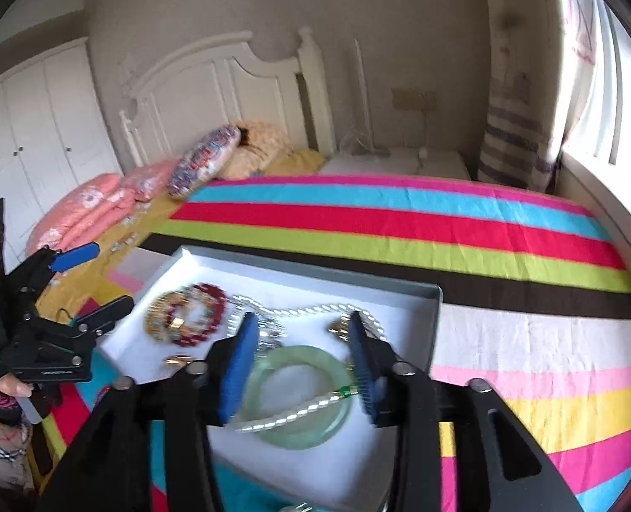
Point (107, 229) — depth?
That's 96.0cm.
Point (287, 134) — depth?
That's 107.6cm.
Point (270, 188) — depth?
That's 46.6cm.
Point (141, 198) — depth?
That's 111.2cm.
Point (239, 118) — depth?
That's 109.8cm.
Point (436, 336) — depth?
That's 15.2cm.
